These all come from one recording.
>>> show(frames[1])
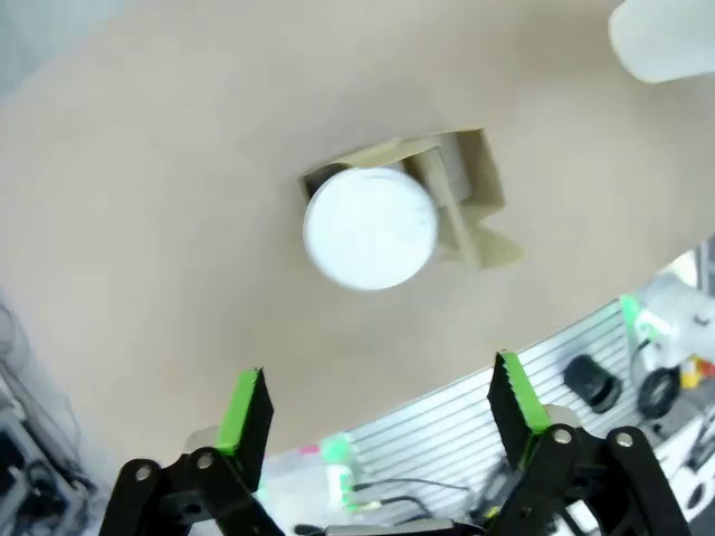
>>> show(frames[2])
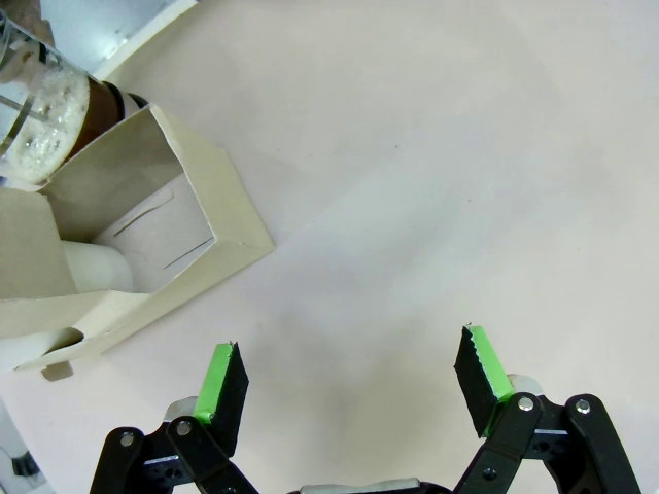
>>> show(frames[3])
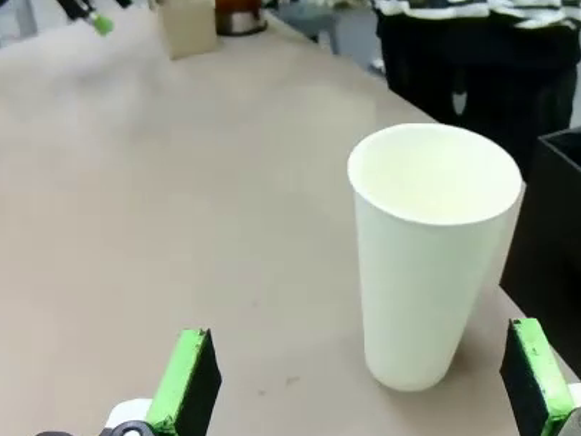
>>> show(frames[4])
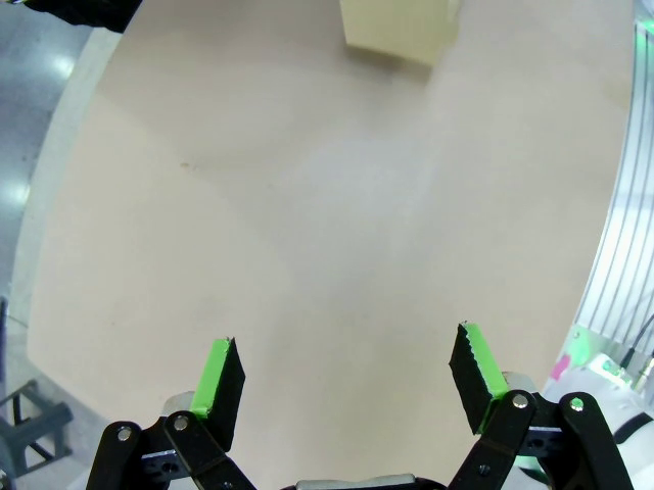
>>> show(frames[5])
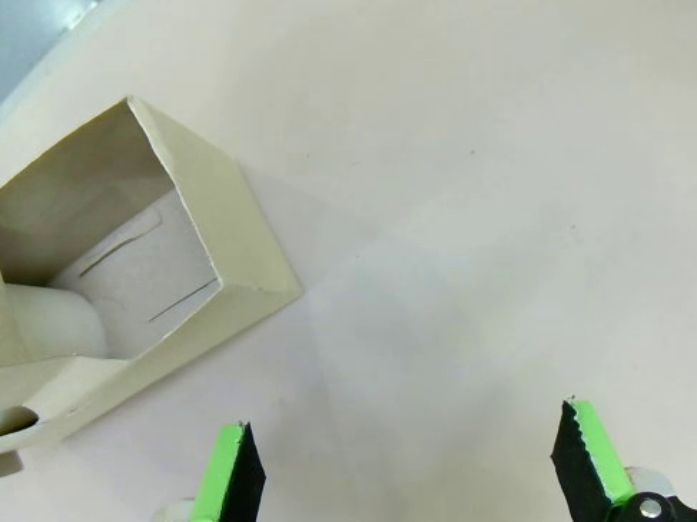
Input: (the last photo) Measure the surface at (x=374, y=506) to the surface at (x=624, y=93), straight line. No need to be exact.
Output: 242 mm
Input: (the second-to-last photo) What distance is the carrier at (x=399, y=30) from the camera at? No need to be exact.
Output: 288 mm
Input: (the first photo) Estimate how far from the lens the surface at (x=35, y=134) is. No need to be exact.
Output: 372 mm
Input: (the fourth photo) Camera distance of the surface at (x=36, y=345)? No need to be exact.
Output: 377 mm
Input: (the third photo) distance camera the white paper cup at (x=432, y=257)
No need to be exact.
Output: 241 mm
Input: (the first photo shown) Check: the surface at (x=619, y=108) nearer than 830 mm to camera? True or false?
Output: true
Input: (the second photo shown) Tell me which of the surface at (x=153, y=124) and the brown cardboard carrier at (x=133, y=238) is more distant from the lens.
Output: the brown cardboard carrier at (x=133, y=238)
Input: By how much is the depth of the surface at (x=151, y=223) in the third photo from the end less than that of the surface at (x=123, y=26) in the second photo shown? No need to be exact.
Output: 834 mm
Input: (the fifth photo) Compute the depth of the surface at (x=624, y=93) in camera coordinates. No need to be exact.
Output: 230 mm
